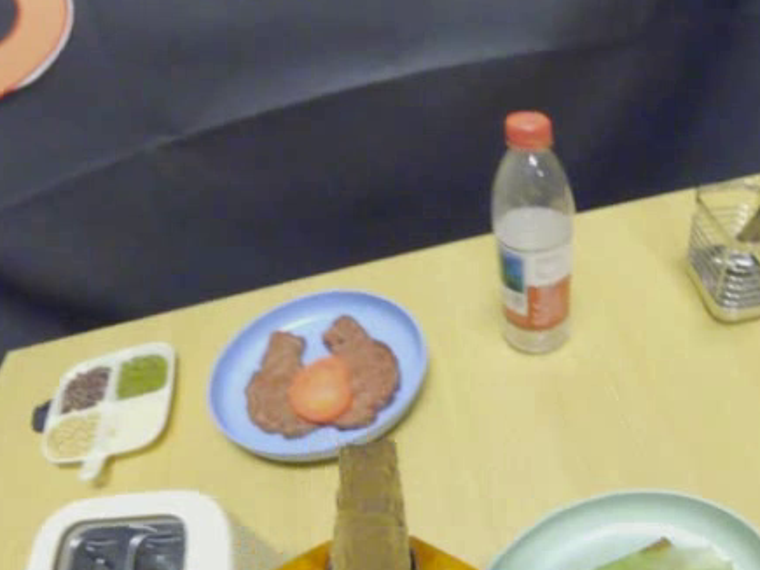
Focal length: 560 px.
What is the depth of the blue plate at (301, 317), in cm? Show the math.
Physical span ≈ 20.9 cm
Opposite edges: (215, 421), (420, 331)
Span in pixels = √((420 - 215)² + (421 - 331)²) = 224 px
Distance from the camera = focal length × physical span / span in pixels = 560 × 20.9 / 224 = 52.2 cm
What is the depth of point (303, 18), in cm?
57.1
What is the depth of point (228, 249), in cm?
72.8
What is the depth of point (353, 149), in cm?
67.7
